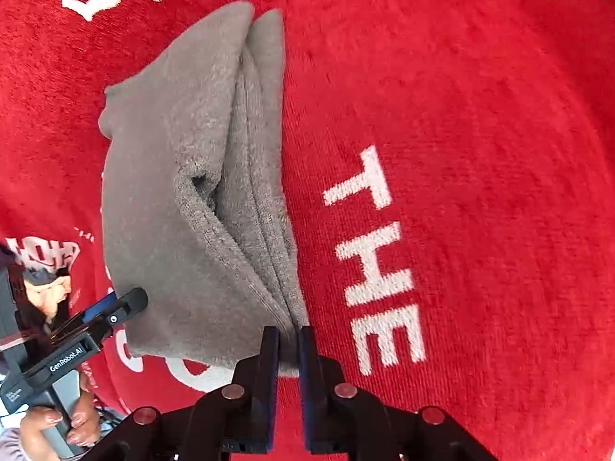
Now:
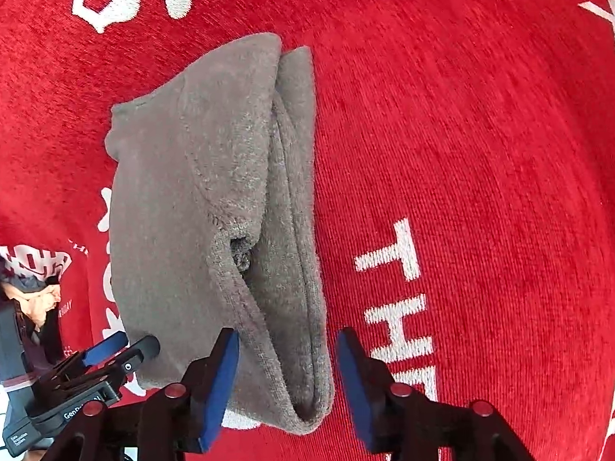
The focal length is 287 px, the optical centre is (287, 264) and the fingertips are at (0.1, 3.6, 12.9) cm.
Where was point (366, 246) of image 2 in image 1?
[334, 179]
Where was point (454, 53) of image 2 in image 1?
out of view
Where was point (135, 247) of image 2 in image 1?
[122, 210]
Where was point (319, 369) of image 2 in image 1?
[294, 305]
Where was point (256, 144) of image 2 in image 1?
[219, 90]
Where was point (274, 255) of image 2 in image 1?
[230, 190]
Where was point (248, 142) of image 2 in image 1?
[211, 90]
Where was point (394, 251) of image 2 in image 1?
[362, 180]
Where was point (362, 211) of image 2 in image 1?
[328, 145]
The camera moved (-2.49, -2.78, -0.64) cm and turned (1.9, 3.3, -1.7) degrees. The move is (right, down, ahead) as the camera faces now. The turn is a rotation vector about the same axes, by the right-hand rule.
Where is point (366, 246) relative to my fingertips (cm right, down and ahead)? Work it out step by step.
In image 1: (334, 179)
Lens distortion: small
With the camera's turn undone = (334, 179) rotated by (-1.9, -3.3, 1.7) degrees = (319, 191)
Shift in y = 191 - 246 = -55 px
Pixels from centre = 191 - 264 = -73 px
Depth = (focal length * move down - pixels from centre * move ahead) / shift = (287 * (-2.78) - (-73) * (-0.64)) / (-55) = (-797.86 - 46.72) / (-55) = -844.58 / (-55) = 15.4 cm
Right of the camera ≈ 4.4 cm
Down from the camera ≈ -1.0 cm
From the fingertips = (right, down, depth) - fingertips = (4.4, -1.0, 15.4) - (0.1, 3.6, 12.9) = (4.3, -4.6, 2.5) cm
Would the fingertips close on that exact spot? no
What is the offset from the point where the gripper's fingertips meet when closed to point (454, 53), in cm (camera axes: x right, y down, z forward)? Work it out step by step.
In image 1: out of view, so can't triangulate
Estimated depth ≈ 11.5 cm
Right of the camera ≈ 10.1 cm
Down from the camera ≈ -12.8 cm
From the fingertips = (right, down, depth) - fingertips = (10.1, -12.8, 11.5) - (0.1, 3.6, 12.9) = (10.0, -16.4, -1.4) cm
Would the fingertips close on that exact spot? no
